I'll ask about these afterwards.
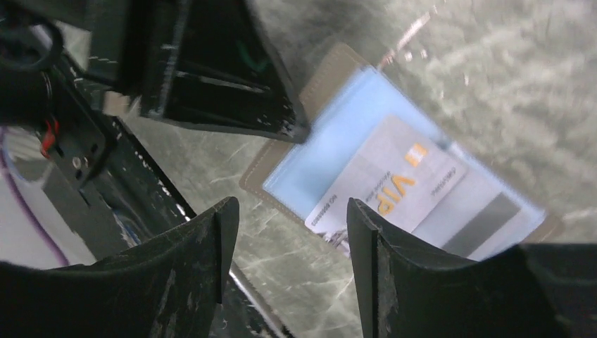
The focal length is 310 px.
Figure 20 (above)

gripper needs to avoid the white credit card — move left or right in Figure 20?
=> left
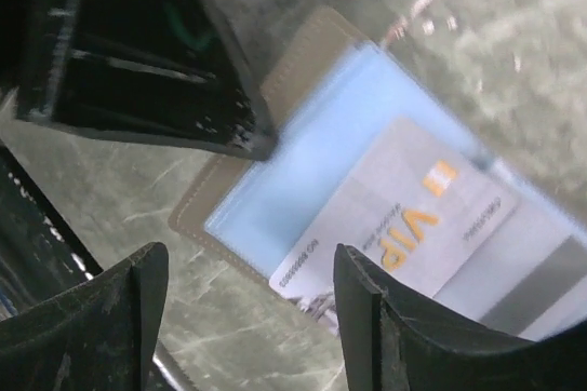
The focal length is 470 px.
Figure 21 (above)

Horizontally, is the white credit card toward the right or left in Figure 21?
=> right
